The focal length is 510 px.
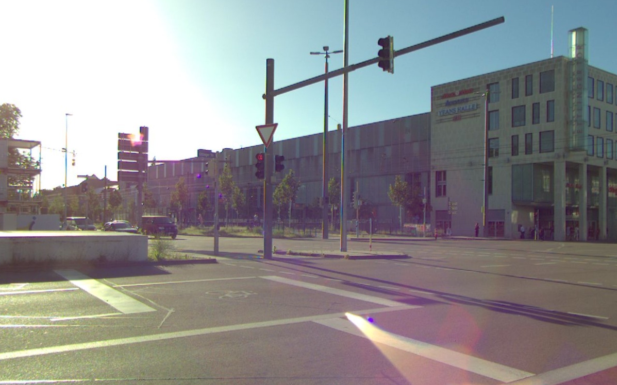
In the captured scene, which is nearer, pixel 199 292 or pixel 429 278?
pixel 199 292

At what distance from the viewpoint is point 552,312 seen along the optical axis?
8.11 m

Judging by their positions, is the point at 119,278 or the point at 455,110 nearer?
the point at 119,278

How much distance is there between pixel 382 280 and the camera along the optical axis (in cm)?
1093

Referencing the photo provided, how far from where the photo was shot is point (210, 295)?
27.0 ft

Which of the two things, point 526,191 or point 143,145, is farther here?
point 526,191

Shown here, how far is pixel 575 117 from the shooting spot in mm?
64282

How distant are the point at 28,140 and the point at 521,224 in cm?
6057

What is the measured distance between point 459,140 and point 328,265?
64065mm

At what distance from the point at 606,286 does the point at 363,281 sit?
5.06 meters

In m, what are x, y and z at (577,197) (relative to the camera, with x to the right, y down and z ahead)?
(32.86, 0.72, 67.64)

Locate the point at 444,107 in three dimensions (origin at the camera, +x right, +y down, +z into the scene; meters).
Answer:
(18.90, -11.44, 75.36)

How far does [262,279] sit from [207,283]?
1.22 meters

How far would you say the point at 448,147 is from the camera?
7497 cm

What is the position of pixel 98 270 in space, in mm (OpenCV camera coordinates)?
(-4606, 1651, 10575)

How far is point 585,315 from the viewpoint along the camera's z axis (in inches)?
318

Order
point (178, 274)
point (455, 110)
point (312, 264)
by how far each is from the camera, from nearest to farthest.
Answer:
point (178, 274) → point (312, 264) → point (455, 110)

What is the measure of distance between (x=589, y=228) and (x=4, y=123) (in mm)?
76330

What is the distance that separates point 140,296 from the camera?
796 centimetres

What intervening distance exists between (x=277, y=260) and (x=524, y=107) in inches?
2402

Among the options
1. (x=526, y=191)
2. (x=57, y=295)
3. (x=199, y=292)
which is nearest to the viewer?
(x=57, y=295)

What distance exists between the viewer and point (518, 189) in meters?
67.7

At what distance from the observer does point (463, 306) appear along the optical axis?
837cm
